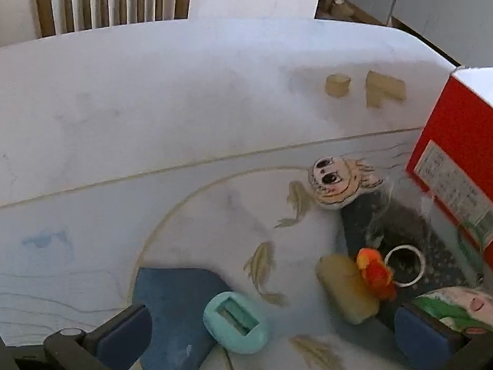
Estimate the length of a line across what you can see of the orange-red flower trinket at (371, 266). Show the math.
Real size: about 3.7 cm
Edge pixels: (361, 249), (390, 298)
Size in the image = sqrt((390 - 361)^2 + (298 - 249)^2) = 57 px
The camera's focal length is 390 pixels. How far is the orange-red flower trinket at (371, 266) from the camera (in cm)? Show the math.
Depth = focal length * real size / size in the image = 390 * 3.7 / 57 = 25.3 cm
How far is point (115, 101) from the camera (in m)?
0.355
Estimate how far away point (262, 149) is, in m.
0.342
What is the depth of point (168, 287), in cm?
24.1
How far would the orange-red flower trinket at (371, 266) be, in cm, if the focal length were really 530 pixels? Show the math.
Depth = focal length * real size / size in the image = 530 * 3.7 / 57 = 34.4 cm
